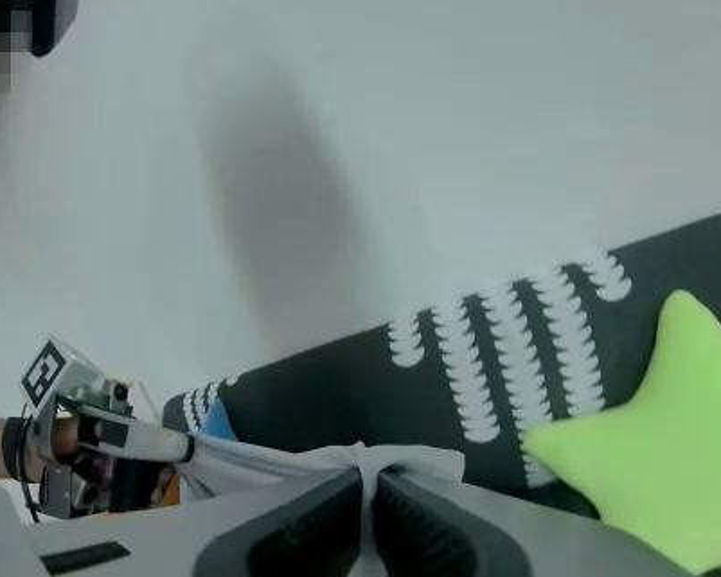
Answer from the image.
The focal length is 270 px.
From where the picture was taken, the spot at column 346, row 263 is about 405 mm away.
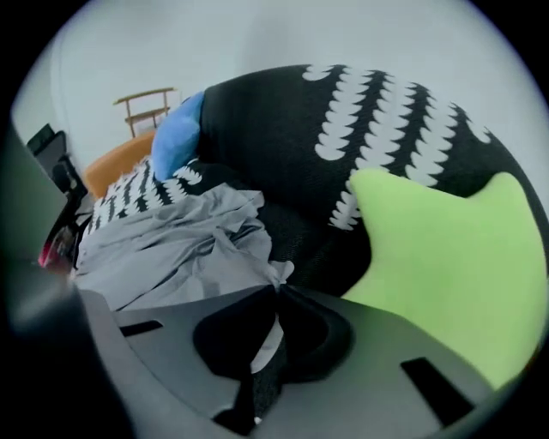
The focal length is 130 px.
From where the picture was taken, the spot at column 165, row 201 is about 263 mm away.
